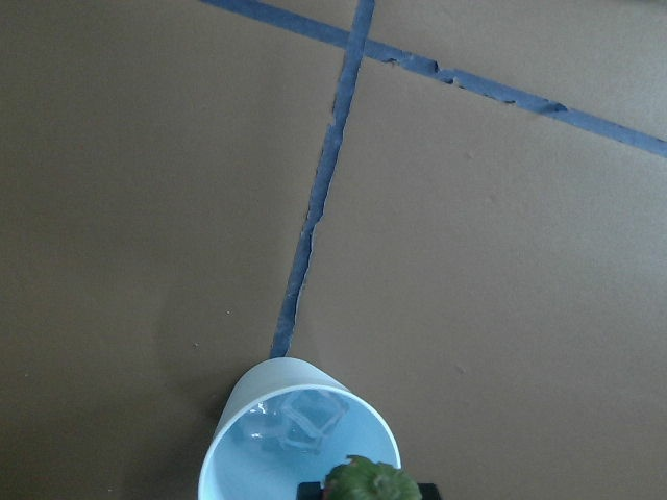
[request] Straight-line distance, the point at [271, 128] to the point at [318, 305]?
(1) 99 millimeters
(2) 48 millimeters
[reply] (1)
[request] For the log: distance between the point at [514, 66] and the point at [564, 20]?
(1) 5 millimeters
(2) 22 millimeters
(3) 11 millimeters
(4) 45 millimeters
[reply] (4)
[request] From where this photo was taken, how far away is the point at [112, 460]?
(1) 27 millimeters
(2) 119 millimeters
(3) 248 millimeters
(4) 57 millimeters
[reply] (3)
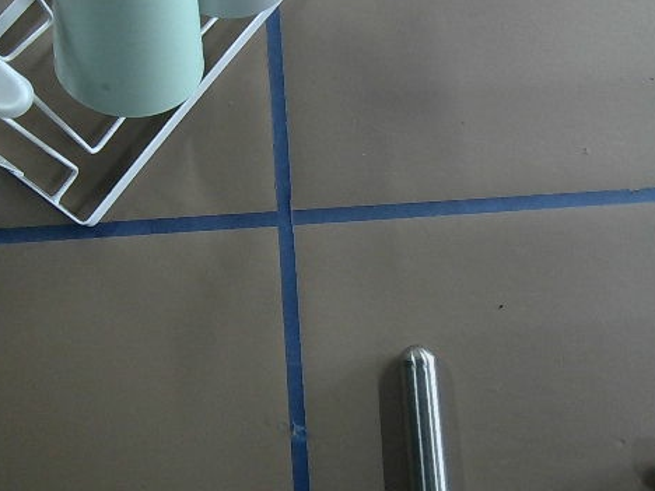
[request] Straight-line distance, the point at [154, 161] to the point at [263, 100]?
(1) 13 millimeters
(2) 82 millimeters
(3) 24 millimeters
(4) 44 millimeters
[reply] (2)
[request] For the log: distance between the point at [275, 129] and the point at [132, 34]?
(1) 33 millimeters
(2) 69 millimeters
(3) 146 millimeters
[reply] (3)
[request] From where this photo was taken, how far away is the point at [263, 100]?
(1) 231 millimeters
(2) 429 millimeters
[reply] (2)
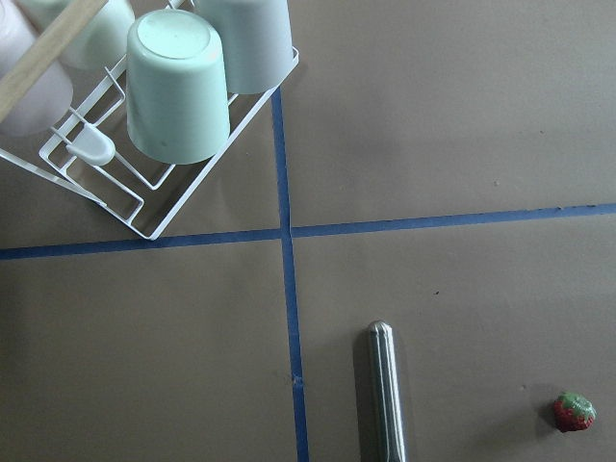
[request] Straight-line distance, the point at [115, 139] to the point at [97, 275]?
(1) 393 millimeters
(2) 271 millimeters
(3) 129 millimeters
(4) 187 millimeters
[reply] (3)
[request] For the log: distance between the point at [532, 346] and the point at [276, 367]?
(1) 237 millimeters
(2) 505 millimeters
[reply] (1)
[request] From where this photo was taken, how far away is the point at [532, 346]?
(1) 211 millimeters
(2) 415 millimeters
(3) 1605 millimeters
(4) 816 millimeters
[reply] (2)
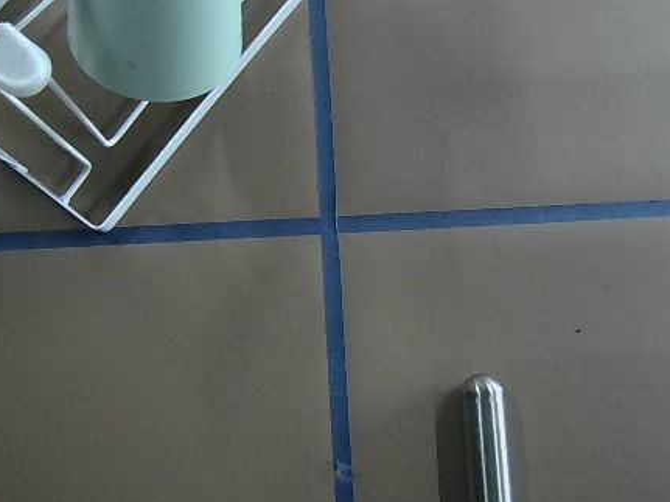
[request] Straight-line distance, the point at [41, 339] to the point at [434, 106]?
(1) 252 millimeters
(2) 171 millimeters
[reply] (1)
[request] For the log: distance between the point at [392, 78] and the point at [75, 435]?
(1) 1090 millimeters
(2) 535 millimeters
(3) 263 millimeters
[reply] (3)
[request] From where this photo was taken, how far away is the point at [367, 341]?
(1) 3090 millimeters
(2) 398 millimeters
(3) 789 millimeters
(4) 1561 millimeters
[reply] (2)
